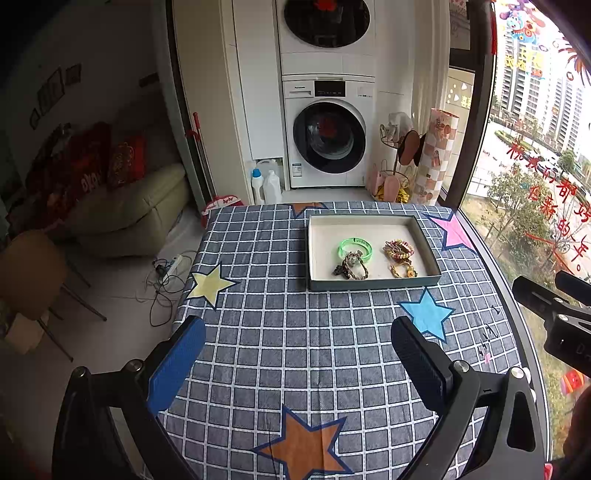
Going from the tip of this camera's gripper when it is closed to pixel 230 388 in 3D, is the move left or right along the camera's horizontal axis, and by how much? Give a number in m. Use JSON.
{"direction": "left", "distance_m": 0.115}

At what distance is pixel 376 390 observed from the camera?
0.312 meters

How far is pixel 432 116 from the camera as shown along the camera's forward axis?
0.875 metres

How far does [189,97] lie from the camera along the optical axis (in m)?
0.908

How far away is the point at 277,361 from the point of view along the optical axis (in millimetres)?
363

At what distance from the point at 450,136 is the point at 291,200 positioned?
1168 millimetres

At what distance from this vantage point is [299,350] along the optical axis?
0.375m

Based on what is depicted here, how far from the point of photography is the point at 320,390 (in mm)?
322

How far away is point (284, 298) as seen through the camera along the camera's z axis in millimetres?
452

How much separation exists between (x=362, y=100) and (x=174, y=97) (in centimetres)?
113.6

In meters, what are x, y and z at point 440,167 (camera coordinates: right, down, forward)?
(0.782, -0.470, 1.015)

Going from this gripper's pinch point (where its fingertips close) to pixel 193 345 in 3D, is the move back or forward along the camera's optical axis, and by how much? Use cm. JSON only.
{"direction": "back", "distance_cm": 3.3}

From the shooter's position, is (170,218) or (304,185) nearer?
(170,218)

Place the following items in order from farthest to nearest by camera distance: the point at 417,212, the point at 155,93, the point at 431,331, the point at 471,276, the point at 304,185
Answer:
the point at 304,185, the point at 155,93, the point at 417,212, the point at 471,276, the point at 431,331

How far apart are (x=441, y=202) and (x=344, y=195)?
735 mm

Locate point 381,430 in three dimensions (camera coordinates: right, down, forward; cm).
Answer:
(13.3, 28.3, 26.3)

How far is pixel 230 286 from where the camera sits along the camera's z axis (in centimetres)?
47.9

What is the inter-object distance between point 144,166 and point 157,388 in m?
1.705

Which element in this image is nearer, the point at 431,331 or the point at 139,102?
the point at 431,331

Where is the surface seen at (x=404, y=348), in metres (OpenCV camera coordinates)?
(0.052, 0.047, 0.095)

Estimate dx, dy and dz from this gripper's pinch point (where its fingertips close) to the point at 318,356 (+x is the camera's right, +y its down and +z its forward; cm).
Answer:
(3.7, 14.5, 23.6)

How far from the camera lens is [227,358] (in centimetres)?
36.7

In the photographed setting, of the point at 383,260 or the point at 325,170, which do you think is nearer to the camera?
the point at 383,260

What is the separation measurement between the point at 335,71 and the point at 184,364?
152.9 cm

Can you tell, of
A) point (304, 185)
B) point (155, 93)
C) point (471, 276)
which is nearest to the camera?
point (471, 276)

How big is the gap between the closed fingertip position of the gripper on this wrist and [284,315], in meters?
0.309

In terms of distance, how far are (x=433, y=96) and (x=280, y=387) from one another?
158.4 centimetres
